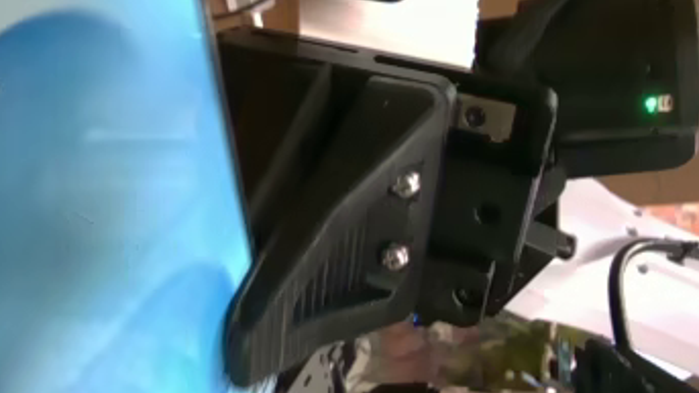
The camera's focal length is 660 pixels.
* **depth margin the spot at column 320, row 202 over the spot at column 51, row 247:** 64 mm
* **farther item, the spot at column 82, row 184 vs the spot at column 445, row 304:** The spot at column 445, row 304
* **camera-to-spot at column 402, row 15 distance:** 177 mm
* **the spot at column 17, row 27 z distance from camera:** 60 mm
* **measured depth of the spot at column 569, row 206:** 310 mm
